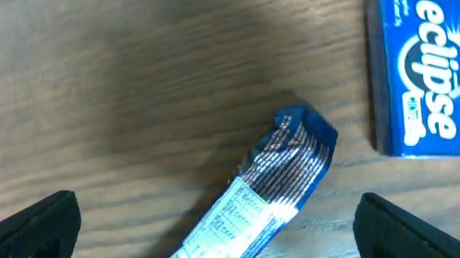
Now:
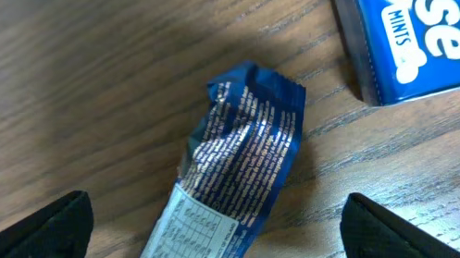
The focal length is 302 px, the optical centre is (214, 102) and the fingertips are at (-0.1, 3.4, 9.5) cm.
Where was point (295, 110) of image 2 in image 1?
[329, 145]
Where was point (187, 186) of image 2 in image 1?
[246, 179]
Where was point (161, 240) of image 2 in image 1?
[220, 212]
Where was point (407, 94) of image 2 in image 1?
[409, 153]
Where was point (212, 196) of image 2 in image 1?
[264, 189]
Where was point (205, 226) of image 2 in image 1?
[254, 208]
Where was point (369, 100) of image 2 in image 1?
[382, 151]
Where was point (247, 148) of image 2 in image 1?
[294, 163]
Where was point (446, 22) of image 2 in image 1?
[443, 112]
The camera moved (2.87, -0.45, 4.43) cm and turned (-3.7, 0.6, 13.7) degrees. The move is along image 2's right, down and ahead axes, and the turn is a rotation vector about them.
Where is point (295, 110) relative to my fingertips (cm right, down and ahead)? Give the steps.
Same point in image 1: (329, 145)
Lens distortion: small
With the camera's turn undone = (329, 145) rotated by (3.7, -0.6, -13.7) degrees = (329, 98)
Shift in x = 329 − 295 = 34 px
Pixels from centre = 329 − 214 = 115 px
Depth = (focal length × move right − pixels from centre × move ahead) ÷ shift = (302 × 2.87 − 115 × 4.43) ÷ 34 = (866.74 − 509.45) ÷ 34 = 357.29 ÷ 34 = 10.5 cm
Right of the camera = (x − centre x) × depth ÷ focal length = (295 − 214) × 10.5 ÷ 302 = 2.8 cm
Down from the camera = (y − centre y) × depth ÷ focal length = (110 − 102) × 10.5 ÷ 302 = 0.3 cm
From the fingertips = (right, down, depth) − fingertips = (2.8, 0.3, 10.5) − (-0.1, 3.4, 9.5) = (2.9, -3.1, 1.0) cm
If I closed now, would that point be between the fingertips? no
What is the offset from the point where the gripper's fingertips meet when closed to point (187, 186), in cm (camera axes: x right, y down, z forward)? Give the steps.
Same point in image 1: (246, 179)
Lens distortion: small
With the camera's turn undone = (246, 179) rotated by (3.7, -0.6, -13.7) degrees = (257, 149)
Shift in x = 257 − 187 = 70 px
Pixels from centre = 257 − 214 = 43 px
Depth = (focal length × move right − pixels from centre × move ahead) ÷ shift = (302 × 2.87 − 43 × 4.43) ÷ 70 = (866.74 − 190.49) ÷ 70 = 676.25 ÷ 70 = 9.7 cm
Right of the camera = (x − centre x) × depth ÷ focal length = (187 − 214) × 9.7 ÷ 302 = -0.9 cm
Down from the camera = (y − centre y) × depth ÷ focal length = (186 − 102) × 9.7 ÷ 302 = 2.7 cm
From the fingertips = (right, down, depth) − fingertips = (-0.9, 2.7, 9.7) − (-0.1, 3.4, 9.5) = (-0.8, -0.7, 0.2) cm
If I closed now, would that point be between the fingertips? yes
